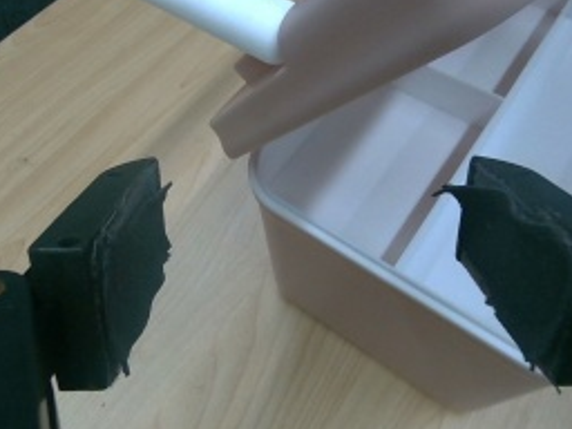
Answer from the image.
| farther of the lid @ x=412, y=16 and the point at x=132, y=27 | The point at x=132, y=27. |
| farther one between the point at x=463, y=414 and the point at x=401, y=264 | The point at x=463, y=414. |
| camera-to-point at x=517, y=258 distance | 0.087 m. |
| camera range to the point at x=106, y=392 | 0.290 m. |
